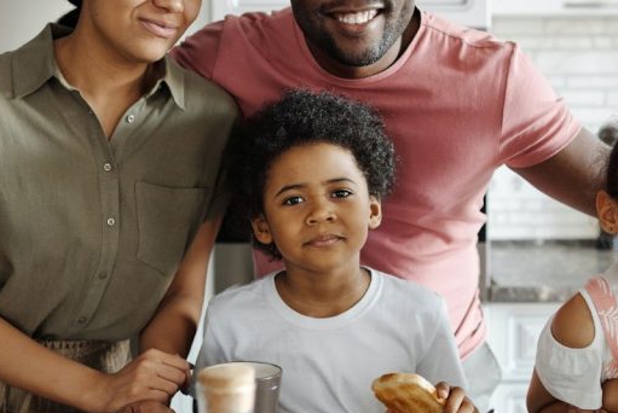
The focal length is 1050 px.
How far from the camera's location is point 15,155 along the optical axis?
5.31ft

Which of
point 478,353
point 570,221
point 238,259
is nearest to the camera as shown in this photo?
point 478,353

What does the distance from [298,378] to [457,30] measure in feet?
2.38

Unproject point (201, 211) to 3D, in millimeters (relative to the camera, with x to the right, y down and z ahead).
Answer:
(-178, 9, 1751)

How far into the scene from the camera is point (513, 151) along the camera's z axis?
6.22ft

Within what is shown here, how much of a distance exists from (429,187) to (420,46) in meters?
0.25

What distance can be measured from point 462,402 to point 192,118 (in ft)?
2.16

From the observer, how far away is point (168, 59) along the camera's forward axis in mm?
1771

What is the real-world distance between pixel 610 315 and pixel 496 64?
1.81 feet

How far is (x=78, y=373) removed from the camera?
1.51 m

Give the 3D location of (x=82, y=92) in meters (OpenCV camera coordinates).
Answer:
(-0.36, -0.18, 1.69)

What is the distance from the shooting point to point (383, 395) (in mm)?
1403

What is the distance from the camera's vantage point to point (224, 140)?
177cm

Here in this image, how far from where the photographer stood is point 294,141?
5.55 ft

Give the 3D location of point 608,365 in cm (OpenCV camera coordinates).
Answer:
(42, 22, 146)

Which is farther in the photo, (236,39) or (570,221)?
(570,221)

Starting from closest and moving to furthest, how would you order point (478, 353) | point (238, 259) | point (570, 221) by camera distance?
1. point (478, 353)
2. point (238, 259)
3. point (570, 221)

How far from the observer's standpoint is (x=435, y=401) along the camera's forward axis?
1.38 metres

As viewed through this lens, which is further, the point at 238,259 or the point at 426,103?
the point at 238,259

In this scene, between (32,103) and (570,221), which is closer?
(32,103)

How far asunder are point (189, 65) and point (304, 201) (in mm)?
452

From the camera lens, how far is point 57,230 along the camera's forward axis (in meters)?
1.65

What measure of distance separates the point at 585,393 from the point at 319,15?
75 centimetres
